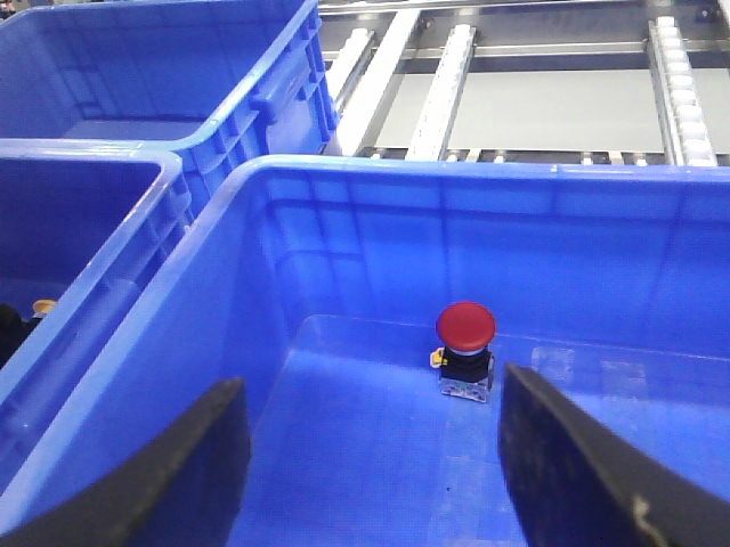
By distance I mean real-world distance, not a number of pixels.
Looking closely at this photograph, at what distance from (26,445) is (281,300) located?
196mm

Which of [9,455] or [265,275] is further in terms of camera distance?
[265,275]

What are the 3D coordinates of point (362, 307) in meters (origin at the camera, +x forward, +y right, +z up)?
(0.456, -0.006, -0.037)

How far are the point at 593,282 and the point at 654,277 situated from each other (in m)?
0.04

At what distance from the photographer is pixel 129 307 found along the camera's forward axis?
0.33 meters

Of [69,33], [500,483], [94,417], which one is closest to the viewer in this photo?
[94,417]

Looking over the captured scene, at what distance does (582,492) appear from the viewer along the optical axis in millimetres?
78

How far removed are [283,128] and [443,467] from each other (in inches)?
13.80

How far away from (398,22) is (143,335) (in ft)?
2.48

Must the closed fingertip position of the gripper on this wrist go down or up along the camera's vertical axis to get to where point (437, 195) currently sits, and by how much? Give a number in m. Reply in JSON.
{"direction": "up", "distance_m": 0.074}

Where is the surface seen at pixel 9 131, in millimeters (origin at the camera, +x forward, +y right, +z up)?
(708, -452, 164)

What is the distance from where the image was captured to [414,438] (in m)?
0.39

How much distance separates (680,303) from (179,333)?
31.4cm

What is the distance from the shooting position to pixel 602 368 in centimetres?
40.2

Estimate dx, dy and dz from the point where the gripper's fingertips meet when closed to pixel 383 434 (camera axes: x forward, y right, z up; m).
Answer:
(0.277, 0.009, -0.090)

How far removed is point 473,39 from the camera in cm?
90.2

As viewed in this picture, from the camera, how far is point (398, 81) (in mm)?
847

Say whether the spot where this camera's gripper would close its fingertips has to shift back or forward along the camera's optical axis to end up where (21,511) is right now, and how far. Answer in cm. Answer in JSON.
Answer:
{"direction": "forward", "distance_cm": 11.0}

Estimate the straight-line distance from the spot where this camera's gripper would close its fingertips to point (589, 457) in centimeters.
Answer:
4.8

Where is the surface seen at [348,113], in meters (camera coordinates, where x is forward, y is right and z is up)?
(0.721, -0.027, 0.191)

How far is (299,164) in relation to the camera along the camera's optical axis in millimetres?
372

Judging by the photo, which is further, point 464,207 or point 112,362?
point 464,207

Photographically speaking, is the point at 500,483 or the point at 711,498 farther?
the point at 500,483

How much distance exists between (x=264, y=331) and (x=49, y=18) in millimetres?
572

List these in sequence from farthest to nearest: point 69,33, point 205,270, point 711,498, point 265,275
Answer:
point 69,33 → point 265,275 → point 205,270 → point 711,498

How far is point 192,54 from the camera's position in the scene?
695 millimetres

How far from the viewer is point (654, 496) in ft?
0.23
